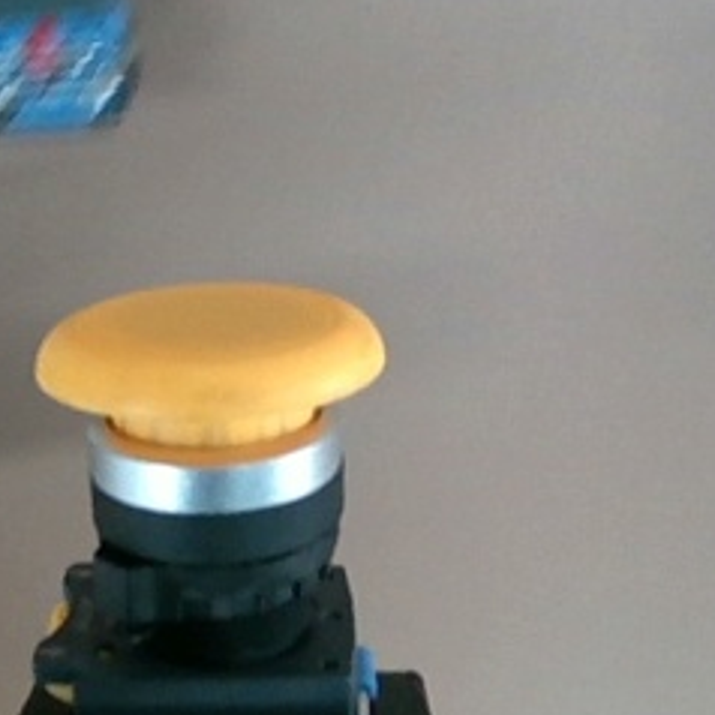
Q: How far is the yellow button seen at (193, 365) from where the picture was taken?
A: The yellow button seen at (193, 365) sits about 12.5 cm away.
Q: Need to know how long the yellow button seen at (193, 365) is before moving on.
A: That's around 3.8 cm.
